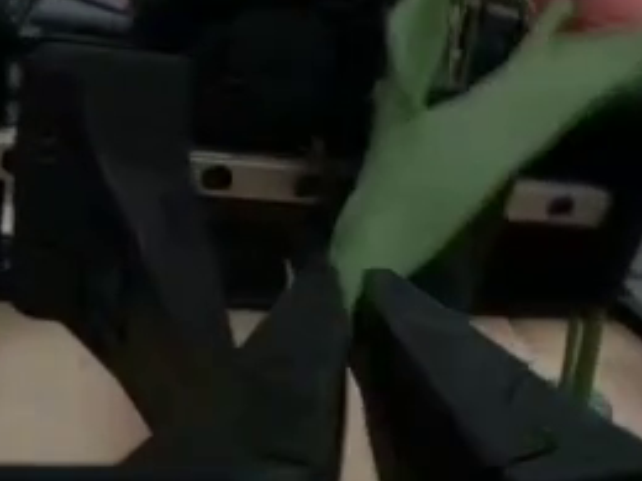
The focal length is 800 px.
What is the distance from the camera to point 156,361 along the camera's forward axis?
116 millimetres

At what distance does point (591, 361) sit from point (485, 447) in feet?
0.958

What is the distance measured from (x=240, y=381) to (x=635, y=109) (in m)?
0.135

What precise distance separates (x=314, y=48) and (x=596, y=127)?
0.065 metres

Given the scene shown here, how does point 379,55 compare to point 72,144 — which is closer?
point 72,144

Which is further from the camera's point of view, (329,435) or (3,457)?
(3,457)

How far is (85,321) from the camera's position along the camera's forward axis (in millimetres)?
142

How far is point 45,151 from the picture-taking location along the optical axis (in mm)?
140

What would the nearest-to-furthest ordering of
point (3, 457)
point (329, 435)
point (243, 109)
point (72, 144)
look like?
point (329, 435), point (72, 144), point (243, 109), point (3, 457)

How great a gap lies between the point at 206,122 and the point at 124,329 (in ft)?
0.181

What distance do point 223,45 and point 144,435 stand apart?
31.5 cm

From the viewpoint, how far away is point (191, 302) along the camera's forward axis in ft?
0.376

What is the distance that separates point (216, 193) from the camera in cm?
16.8

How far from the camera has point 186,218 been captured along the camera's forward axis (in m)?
0.125

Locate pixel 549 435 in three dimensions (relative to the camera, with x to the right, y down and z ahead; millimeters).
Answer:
(18, 15, 65)

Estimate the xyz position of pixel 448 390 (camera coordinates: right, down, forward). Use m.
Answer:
(0.011, 0.013, 0.074)

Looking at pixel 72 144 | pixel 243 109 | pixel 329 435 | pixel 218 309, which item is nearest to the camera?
pixel 329 435

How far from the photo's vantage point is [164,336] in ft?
0.374

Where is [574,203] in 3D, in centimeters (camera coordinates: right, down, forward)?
(5.7, -0.9, 18.5)

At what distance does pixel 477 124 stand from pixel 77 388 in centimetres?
38.1

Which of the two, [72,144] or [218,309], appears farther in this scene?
[72,144]

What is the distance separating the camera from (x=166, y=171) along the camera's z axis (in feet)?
0.430

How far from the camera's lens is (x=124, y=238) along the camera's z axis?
12.3 centimetres
